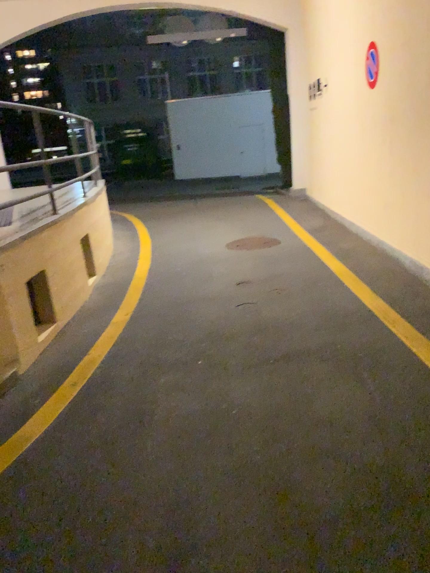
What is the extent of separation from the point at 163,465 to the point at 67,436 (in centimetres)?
63

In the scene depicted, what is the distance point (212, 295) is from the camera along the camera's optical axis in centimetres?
449

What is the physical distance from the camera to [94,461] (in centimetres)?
231

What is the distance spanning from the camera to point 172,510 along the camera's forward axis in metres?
1.95

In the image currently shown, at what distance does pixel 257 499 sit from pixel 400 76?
419 centimetres

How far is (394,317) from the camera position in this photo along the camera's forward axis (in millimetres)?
3621

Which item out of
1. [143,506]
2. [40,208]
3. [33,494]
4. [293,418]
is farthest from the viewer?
[40,208]

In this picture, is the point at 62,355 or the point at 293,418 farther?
the point at 62,355

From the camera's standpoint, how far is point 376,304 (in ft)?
12.8

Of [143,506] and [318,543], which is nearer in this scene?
[318,543]

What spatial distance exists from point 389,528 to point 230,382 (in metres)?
1.30

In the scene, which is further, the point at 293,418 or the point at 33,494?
the point at 293,418

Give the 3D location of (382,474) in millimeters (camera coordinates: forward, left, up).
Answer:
(2018, -717, -825)

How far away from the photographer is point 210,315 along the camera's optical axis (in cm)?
402

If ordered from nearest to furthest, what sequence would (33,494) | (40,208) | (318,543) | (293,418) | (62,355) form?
(318,543), (33,494), (293,418), (62,355), (40,208)

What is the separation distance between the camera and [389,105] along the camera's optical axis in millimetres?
4867

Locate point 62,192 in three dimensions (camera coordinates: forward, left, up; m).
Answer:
(4.40, 1.40, 0.81)

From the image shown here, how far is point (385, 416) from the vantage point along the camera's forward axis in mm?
2408

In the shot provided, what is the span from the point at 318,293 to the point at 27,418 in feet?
8.70

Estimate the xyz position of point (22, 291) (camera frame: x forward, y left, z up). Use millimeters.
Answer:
(3291, 1326, -75)

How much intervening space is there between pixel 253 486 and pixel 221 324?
73.3 inches

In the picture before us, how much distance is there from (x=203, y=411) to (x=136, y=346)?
1084 millimetres

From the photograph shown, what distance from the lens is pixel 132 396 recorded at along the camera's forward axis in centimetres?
287
